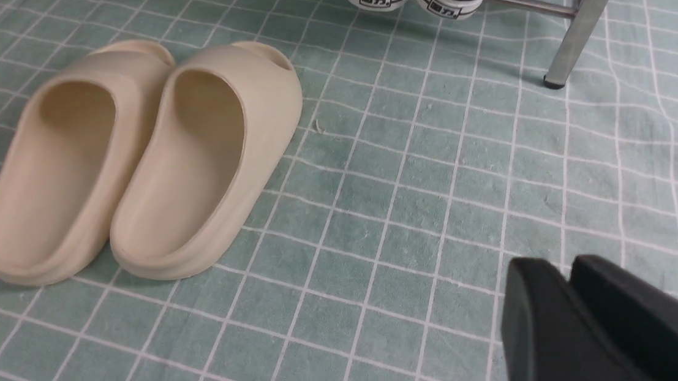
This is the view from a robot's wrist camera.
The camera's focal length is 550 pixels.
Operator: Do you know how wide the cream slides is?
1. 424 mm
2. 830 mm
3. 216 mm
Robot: 3
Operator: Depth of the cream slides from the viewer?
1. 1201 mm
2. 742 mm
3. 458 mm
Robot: 3
